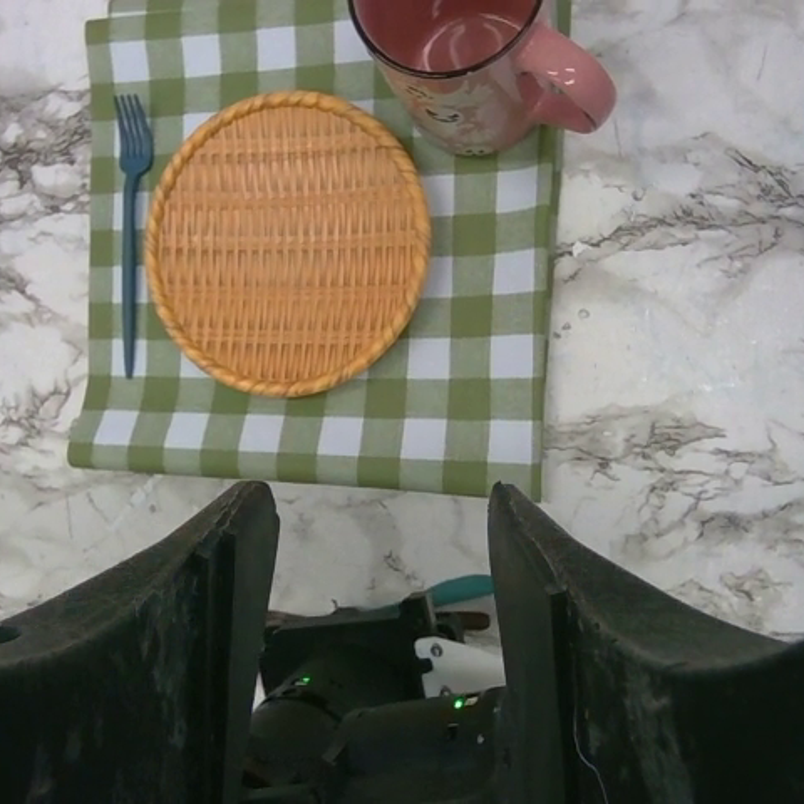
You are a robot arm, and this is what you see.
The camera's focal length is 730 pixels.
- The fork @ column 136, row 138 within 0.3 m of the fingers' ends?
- No
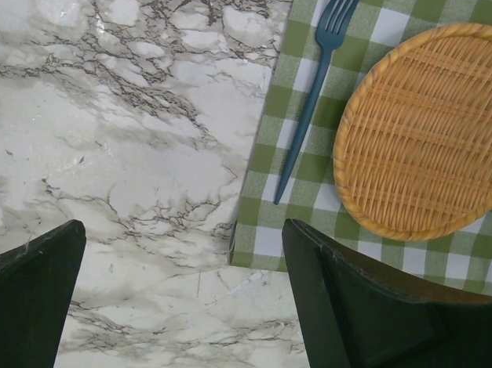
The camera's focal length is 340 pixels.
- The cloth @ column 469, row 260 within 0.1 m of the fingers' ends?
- No
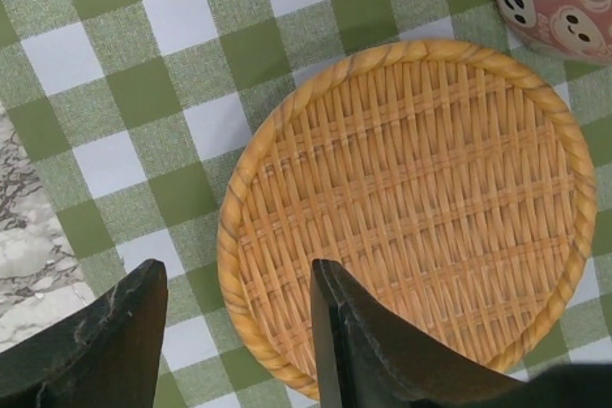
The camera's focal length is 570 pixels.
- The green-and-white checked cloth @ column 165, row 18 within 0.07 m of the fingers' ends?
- No
